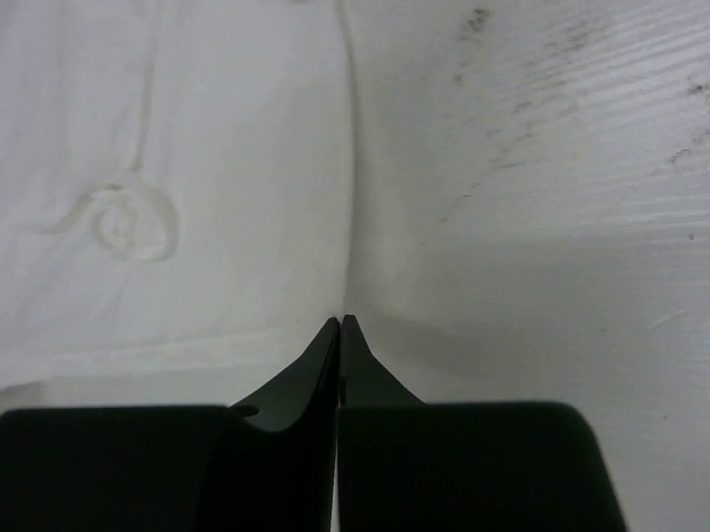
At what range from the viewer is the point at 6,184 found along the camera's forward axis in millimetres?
306

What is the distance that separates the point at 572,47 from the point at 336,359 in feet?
0.388

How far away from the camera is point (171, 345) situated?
249mm

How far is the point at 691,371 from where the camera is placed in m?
0.133

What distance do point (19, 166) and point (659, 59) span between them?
0.360 m

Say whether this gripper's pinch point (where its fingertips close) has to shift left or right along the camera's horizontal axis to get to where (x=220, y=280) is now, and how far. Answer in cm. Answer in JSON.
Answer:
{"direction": "left", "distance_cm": 6.4}

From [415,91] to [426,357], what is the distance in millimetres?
101

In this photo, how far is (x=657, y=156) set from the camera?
0.128 metres

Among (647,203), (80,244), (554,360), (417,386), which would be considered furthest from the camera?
(80,244)

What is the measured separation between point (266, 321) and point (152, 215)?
0.091m

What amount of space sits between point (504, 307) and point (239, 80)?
149 mm

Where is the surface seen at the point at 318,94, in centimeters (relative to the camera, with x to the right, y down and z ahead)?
(-1.5, -7.1, 17.7)

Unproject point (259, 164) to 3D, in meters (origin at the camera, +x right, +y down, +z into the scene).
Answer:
(-0.044, -0.048, 0.197)

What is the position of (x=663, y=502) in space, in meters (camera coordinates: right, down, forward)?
(0.102, 0.077, 0.143)

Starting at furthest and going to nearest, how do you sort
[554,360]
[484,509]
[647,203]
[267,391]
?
1. [554,360]
2. [647,203]
3. [267,391]
4. [484,509]

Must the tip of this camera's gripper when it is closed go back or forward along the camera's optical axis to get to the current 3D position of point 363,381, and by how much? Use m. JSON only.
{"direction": "back", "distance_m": 0.059}

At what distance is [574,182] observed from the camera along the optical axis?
0.139 m

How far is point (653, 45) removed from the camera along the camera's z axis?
0.405 ft

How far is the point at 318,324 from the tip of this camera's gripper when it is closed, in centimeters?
4.9

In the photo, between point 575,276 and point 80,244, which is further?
point 80,244

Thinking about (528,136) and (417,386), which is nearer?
(528,136)

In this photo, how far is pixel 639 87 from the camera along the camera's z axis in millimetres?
127

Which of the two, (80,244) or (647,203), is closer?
(647,203)

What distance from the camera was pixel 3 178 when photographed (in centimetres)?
30.7

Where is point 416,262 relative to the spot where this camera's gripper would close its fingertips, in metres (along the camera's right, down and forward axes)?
(0.028, -0.022, 0.020)

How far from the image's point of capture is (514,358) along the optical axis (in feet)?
0.518

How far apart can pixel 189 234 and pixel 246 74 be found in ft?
0.280
